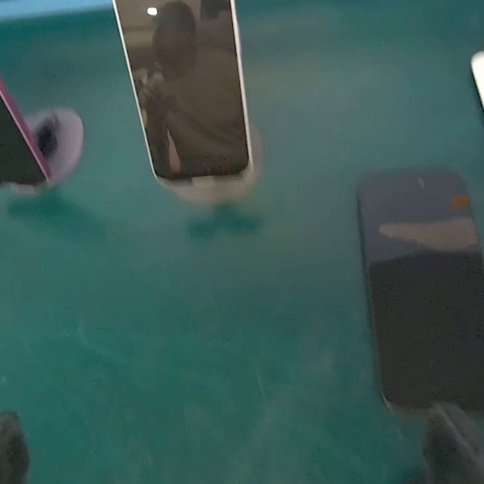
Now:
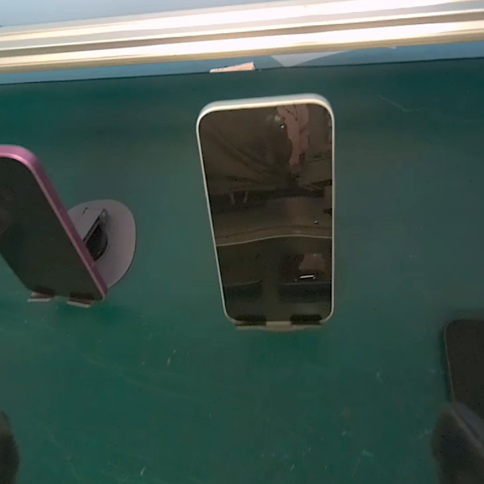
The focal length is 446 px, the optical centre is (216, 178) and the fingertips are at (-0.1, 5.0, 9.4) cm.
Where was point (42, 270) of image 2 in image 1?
out of view
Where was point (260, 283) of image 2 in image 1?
[178, 135]
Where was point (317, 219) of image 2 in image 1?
[226, 65]
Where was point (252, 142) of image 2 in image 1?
out of view
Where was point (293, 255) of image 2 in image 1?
[207, 106]
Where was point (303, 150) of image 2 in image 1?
out of view
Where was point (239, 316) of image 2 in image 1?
[166, 175]
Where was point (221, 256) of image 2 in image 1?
[144, 114]
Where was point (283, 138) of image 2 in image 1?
out of view
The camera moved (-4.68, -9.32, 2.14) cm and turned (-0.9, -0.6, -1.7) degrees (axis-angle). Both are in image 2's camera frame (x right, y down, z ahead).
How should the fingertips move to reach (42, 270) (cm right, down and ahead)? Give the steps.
In image 1: out of view, so can't triangulate
Depth by eye ≈ 32.8 cm
Right of the camera ≈ -12.8 cm
Down from the camera ≈ 6.4 cm
Offset = (right, down, depth) − fingertips = (-12.8, 6.4, 32.8) − (-0.1, 5.0, 9.4) = (-12.7, 1.4, 23.4) cm
Between the fingers? no
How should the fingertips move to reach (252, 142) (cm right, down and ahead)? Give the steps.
In image 1: out of view, so can't triangulate
Depth by eye ≈ 23.6 cm
Right of the camera = (x − centre x) × depth ÷ focal length = (252 − 216) × 23.6 ÷ 446 = 1.9 cm
Down from the camera = (y − centre y) × depth ÷ focal length = (142 − 178) × 23.6 ÷ 446 = -1.9 cm
Offset = (right, down, depth) − fingertips = (1.9, -1.9, 23.6) − (-0.1, 5.0, 9.4) = (2.0, -6.9, 14.2) cm
Between the fingers? no
